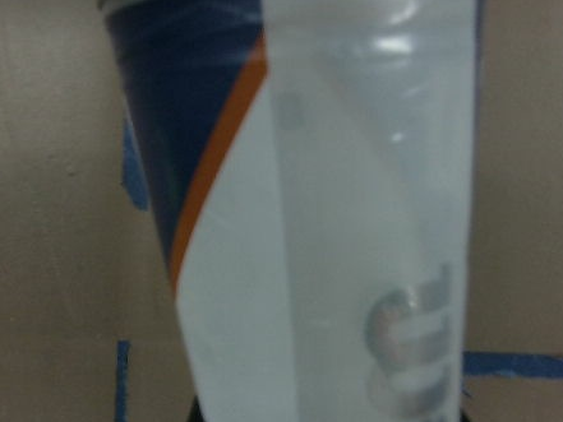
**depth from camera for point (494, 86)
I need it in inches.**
about 9.6 inches

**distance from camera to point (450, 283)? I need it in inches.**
about 6.6 inches

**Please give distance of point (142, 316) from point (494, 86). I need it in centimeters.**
about 17.1 centimeters

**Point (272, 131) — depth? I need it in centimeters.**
about 13.3 centimeters

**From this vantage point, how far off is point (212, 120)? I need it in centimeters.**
about 13.5 centimeters

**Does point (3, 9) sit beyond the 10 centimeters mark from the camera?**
yes

